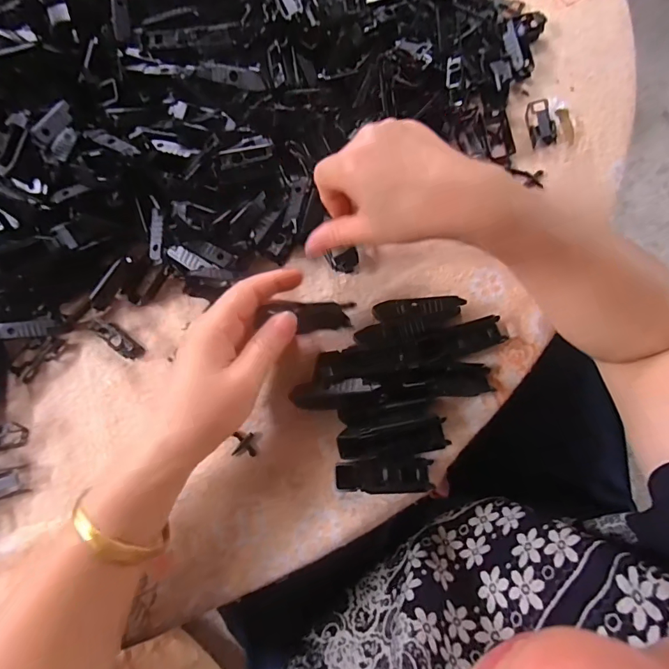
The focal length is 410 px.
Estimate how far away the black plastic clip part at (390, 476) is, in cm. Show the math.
Opposite edges: (334, 478), (429, 474)
Real size: about 6.5 cm
Size in the image = sqrt((429 - 334)^2 + (478 - 474)^2) = 95 px
Distance from the camera = focal length * real size / size in the image = 410 * 6.5 / 95 = 28.1 cm
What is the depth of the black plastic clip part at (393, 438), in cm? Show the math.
Opposite edges: (338, 454), (443, 432)
Real size: about 7.3 cm
Size in the image = sqrt((443 - 338)^2 + (454 - 432)^2) = 107 px
Distance from the camera = focal length * real size / size in the image = 410 * 7.3 / 107 = 28.0 cm
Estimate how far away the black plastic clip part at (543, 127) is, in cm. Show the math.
Opposite edges: (534, 100), (547, 146)
Real size: about 4.1 cm
Size in the image = sqrt((547 - 534)^2 + (146 - 100)^2) = 48 px
Distance from the camera = focal length * real size / size in the image = 410 * 4.1 / 48 = 35.0 cm
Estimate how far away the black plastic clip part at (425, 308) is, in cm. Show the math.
Opposite edges: (371, 309), (466, 303)
Real size: about 7.0 cm
Size in the image = sqrt((466 - 371)^2 + (309 - 303)^2) = 95 px
Distance from the camera = focal length * real size / size in the image = 410 * 7.0 / 95 = 30.2 cm
